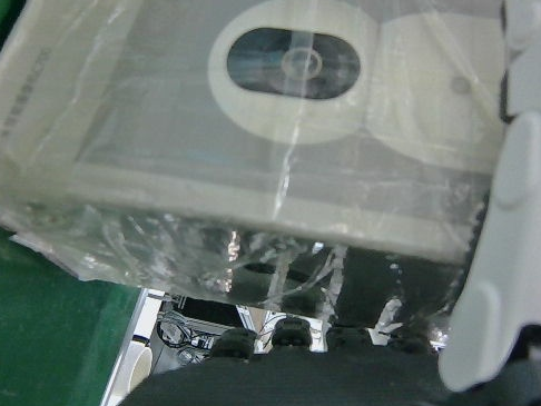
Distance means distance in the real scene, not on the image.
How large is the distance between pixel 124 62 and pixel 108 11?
14 mm

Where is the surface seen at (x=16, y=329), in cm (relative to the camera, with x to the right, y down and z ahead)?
(-7.9, 4.0, 16.5)

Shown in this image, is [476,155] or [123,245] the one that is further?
[123,245]

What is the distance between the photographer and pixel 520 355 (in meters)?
0.076

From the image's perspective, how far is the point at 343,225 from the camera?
9.6 cm

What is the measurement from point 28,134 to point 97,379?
0.170 m

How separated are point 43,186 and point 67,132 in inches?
0.45

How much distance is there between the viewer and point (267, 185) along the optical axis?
3.89 inches

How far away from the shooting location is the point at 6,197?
0.104 m

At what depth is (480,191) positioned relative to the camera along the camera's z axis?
0.313 ft

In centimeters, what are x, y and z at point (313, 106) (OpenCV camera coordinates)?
(0.9, -1.9, 10.3)

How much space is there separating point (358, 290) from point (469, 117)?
49 millimetres

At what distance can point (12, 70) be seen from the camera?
107mm

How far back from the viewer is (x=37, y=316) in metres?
0.177

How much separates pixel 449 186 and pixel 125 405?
0.242 feet

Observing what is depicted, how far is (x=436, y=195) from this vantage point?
9.7cm

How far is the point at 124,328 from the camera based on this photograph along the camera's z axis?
0.261 meters

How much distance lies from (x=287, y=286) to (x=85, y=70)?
6.9cm

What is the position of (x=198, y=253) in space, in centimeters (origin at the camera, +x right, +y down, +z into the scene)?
(-1.6, 1.1, 11.8)
